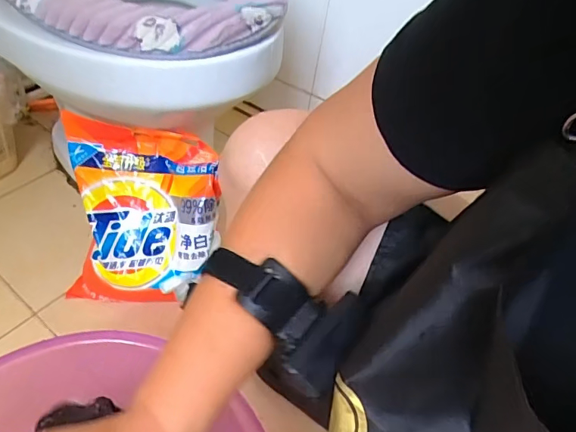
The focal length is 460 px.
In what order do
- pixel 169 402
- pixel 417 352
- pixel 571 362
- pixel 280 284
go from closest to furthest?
pixel 571 362, pixel 417 352, pixel 169 402, pixel 280 284

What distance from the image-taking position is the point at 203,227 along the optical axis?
0.697 meters

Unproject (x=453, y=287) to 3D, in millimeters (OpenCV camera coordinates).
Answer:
(71, 31, 213)

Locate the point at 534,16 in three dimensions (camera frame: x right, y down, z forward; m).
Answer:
(0.122, -0.100, 0.246)

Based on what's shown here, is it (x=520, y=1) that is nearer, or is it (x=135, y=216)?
(x=520, y=1)

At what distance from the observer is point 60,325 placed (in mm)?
728

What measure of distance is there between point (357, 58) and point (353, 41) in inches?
2.91

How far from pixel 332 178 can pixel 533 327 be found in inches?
5.60

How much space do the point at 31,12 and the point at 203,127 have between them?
29.0 centimetres

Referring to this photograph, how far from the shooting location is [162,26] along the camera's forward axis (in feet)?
1.857

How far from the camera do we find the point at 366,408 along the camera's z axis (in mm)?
256

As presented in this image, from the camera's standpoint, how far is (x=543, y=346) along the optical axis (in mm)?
188

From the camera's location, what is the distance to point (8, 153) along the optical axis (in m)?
0.957

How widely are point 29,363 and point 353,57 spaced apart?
3.054 feet

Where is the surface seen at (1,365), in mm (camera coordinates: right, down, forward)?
(-327, 171, 497)

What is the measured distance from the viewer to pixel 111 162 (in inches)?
28.51

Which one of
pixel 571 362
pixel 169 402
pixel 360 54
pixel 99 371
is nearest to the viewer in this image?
pixel 571 362

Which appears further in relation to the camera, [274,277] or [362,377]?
[274,277]

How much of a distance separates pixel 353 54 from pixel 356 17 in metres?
0.108

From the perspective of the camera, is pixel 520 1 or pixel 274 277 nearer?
pixel 520 1

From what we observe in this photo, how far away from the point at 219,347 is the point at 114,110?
1.594 ft

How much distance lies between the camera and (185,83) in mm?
577

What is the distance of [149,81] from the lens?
0.567 metres
